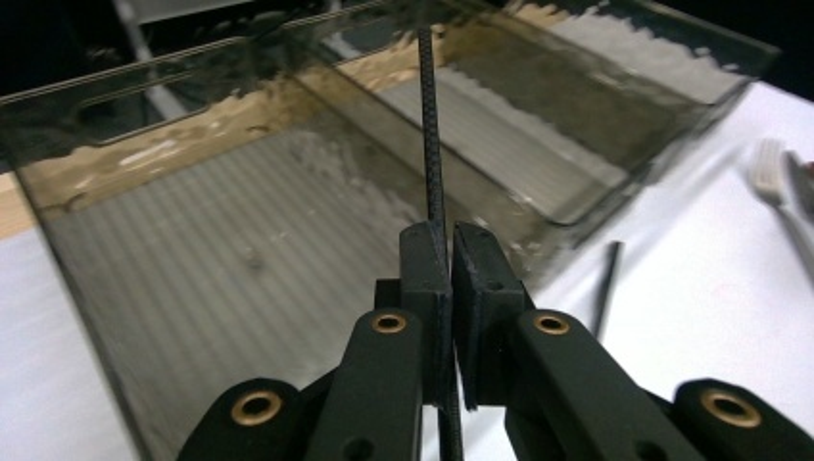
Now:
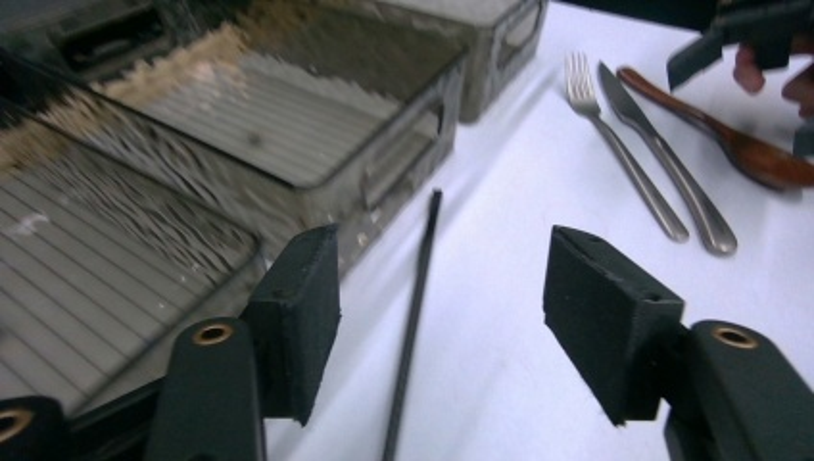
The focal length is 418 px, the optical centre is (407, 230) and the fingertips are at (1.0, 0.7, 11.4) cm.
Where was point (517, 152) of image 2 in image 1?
[694, 223]
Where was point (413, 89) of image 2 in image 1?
[623, 151]
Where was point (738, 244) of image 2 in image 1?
out of view
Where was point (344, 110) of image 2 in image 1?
[531, 142]
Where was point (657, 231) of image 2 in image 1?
out of view
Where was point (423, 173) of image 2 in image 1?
[607, 224]
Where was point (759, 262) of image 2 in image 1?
out of view
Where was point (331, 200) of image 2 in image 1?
[565, 238]
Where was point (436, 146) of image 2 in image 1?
[628, 203]
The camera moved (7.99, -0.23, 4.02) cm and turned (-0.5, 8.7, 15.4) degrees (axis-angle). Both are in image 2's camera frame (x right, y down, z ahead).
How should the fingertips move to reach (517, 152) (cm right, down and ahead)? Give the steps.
Same point in image 1: (694, 223)
Lens distortion: small
Without the rotation = (694, 223) rotated by (0.5, -8.7, -15.4) degrees = (598, 158)
Disparity in x = 598 - 517 = 81 px
Pixels from centre = 598 - 407 = 191 px
Depth = (focal length · move right - pixels from centre · move ahead) / disparity = (418 · 7.99 - 191 · 4.02) / 81 = (3339.82 - 767.82) / 81 = 2572 / 81 = 31.8 cm
Right of the camera = (x - centre x) · depth / focal length = (517 - 407) · 31.8 / 418 = 8.4 cm
Down from the camera = (y - centre y) · depth / focal length = (152 - 230) · 31.8 / 418 = -5.9 cm
From the fingertips = (right, down, depth) - fingertips = (8.4, -5.9, 31.8) - (1.0, 0.7, 11.4) = (7.4, -6.6, 20.4) cm
If I closed now, would that point be between the fingertips? no
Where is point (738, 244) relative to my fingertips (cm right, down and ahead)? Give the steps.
Same point in image 1: out of view, so can't triangulate
Depth by eye ≈ 25.5 cm
Right of the camera ≈ 20.4 cm
Down from the camera ≈ 0.9 cm
From the fingertips = (right, down, depth) - fingertips = (20.4, 0.9, 25.5) - (1.0, 0.7, 11.4) = (19.4, 0.2, 14.1) cm
If I closed now, would that point be between the fingertips? no
